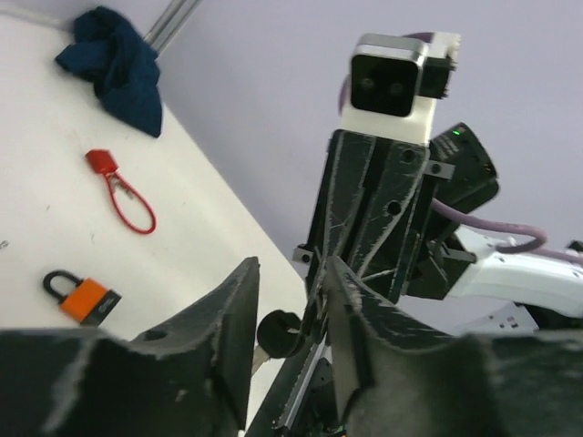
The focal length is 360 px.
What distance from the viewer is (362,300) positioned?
0.315ft

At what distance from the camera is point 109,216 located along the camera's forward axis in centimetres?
47.4

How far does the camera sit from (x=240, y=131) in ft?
2.64

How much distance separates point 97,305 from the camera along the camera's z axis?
36.4cm

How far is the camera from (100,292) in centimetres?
37.6

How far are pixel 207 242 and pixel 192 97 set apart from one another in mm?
399

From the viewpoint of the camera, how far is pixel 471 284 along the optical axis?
0.35 meters

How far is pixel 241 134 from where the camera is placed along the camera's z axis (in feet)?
2.65

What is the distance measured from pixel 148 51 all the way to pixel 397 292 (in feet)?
2.11

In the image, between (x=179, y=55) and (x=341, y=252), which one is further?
(x=179, y=55)

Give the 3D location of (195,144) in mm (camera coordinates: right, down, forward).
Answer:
(-220, -159, 767)

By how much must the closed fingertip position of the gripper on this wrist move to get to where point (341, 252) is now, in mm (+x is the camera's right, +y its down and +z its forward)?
(25, -1, 35)

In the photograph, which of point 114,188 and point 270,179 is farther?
point 270,179

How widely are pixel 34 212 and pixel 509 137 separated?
2.455 feet

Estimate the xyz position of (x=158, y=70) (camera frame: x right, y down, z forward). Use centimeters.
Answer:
(-26.8, -28.3, 67.8)

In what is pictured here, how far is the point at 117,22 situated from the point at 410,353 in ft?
2.49

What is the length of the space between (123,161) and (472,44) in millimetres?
633

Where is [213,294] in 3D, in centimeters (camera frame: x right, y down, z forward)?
(-2.4, 2.2, 10.2)

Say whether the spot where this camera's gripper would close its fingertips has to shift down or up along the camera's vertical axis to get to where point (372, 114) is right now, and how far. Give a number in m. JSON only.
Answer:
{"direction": "up", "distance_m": 0.086}

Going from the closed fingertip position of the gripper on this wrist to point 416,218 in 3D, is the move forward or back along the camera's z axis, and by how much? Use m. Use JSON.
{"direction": "forward", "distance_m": 0.077}

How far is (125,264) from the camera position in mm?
447

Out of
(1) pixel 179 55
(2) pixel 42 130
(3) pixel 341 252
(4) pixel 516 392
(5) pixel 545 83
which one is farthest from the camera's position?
(1) pixel 179 55

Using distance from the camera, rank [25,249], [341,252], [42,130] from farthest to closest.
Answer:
[42,130] > [25,249] > [341,252]

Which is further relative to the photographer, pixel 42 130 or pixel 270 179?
pixel 270 179

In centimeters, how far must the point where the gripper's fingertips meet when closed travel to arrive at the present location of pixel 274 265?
57.8

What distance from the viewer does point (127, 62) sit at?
1.959 feet

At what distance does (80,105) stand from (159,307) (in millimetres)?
354
